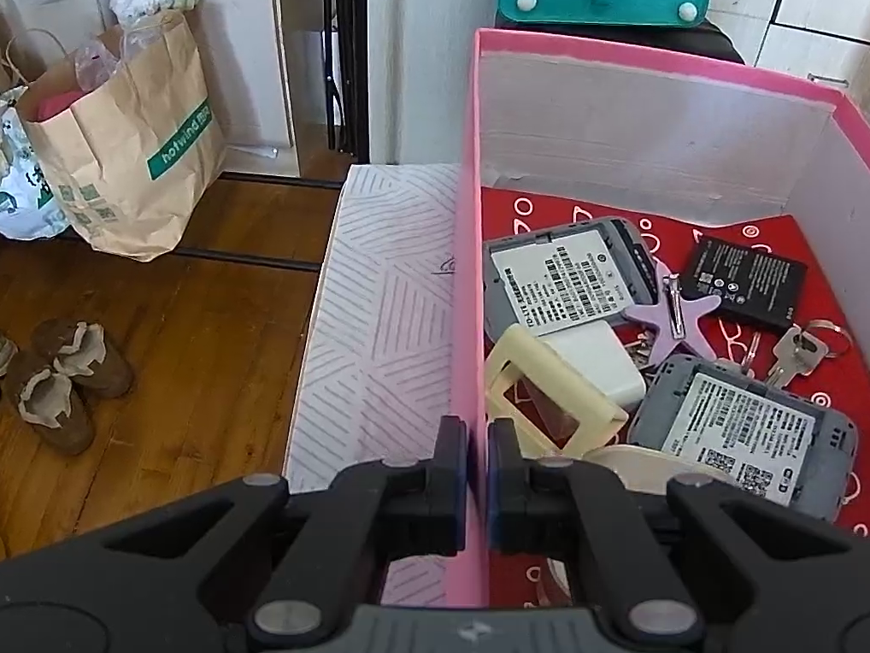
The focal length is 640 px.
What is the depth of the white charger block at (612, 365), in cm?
27.5
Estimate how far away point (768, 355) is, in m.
0.285
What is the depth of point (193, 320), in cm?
108.3
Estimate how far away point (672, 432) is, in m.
0.242
